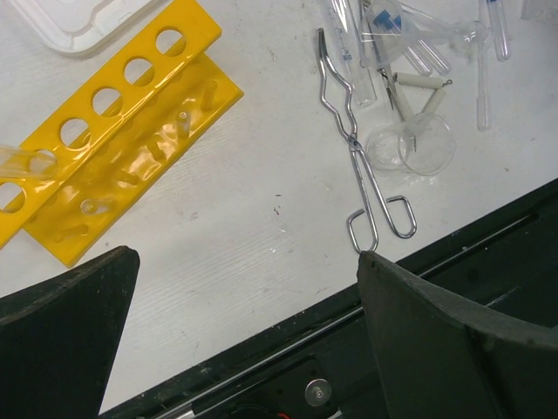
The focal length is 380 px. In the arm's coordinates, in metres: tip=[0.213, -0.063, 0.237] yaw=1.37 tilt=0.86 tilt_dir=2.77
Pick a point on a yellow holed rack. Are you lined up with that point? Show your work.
Yellow holed rack: pixel (109, 131)
Where the gripper would land if it went straight down: (209, 222)
Offset right in the picture ≈ -0.077 m
Offset up in the picture ≈ 0.071 m
Picture right, in the arm's axes = (cos(yaw), sin(yaw)) = (cos(1.37), sin(1.37)) = (0.199, 0.980)
Picture up, in the arm's axes = (-sin(yaw), cos(yaw)) = (-0.980, 0.199)
Move = offset right * picture right + offset up * picture up = -0.077 * (0.199, 0.980) + 0.071 * (-0.980, 0.199) = (-0.085, -0.061) m
Target = tip + move = (0.213, -0.063) + (-0.085, -0.061) = (0.128, -0.124) m
Length of the move = sqrt((-0.085)^2 + (-0.061)^2) = 0.105 m
Lined up (within 0.02 m)? 0.105 >= 0.02, so no
